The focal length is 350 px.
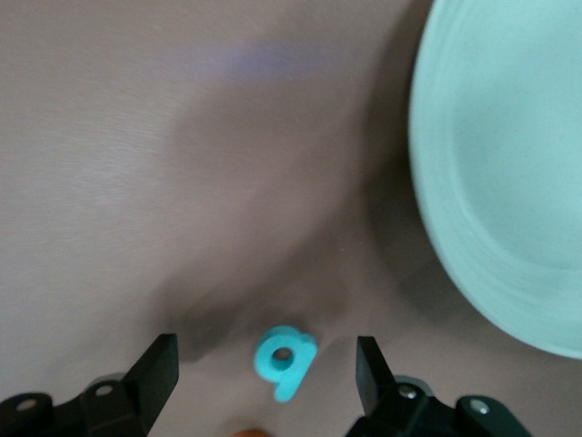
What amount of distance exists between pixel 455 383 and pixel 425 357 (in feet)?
0.079

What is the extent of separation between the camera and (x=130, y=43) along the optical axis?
13.0cm

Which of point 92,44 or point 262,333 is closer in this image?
point 92,44

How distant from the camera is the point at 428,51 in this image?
0.118 meters

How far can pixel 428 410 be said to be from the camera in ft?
0.338

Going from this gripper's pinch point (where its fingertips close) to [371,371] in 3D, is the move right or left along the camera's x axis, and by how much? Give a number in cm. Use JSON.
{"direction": "right", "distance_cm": 3.8}

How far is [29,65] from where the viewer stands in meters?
0.129

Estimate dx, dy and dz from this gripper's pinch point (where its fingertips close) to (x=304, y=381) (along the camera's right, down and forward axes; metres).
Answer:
(0.016, 0.018, 0.006)

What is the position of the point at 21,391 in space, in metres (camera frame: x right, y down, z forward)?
(-0.123, 0.078, 0.159)

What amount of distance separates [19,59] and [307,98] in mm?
107

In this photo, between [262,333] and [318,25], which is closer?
[318,25]

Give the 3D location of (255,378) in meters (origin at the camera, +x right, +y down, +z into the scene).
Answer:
(-0.018, 0.075, 0.167)

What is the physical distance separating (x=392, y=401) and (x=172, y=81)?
0.135m

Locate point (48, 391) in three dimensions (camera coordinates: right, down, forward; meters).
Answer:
(-0.112, 0.078, 0.160)

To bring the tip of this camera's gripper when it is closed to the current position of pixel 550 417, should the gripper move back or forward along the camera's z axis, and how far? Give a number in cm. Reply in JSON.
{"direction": "forward", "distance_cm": 2.4}

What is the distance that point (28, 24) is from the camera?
126 mm

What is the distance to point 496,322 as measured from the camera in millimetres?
137

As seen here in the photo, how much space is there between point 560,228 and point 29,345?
241 millimetres

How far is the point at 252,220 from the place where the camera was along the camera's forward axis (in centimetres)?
14.9

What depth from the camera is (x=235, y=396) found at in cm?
16.9

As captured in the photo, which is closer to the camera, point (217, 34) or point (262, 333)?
point (217, 34)

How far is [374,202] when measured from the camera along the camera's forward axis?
0.497ft

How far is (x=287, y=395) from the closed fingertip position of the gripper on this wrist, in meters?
0.025

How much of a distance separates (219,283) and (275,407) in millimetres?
70

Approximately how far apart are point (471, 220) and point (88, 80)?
0.161m
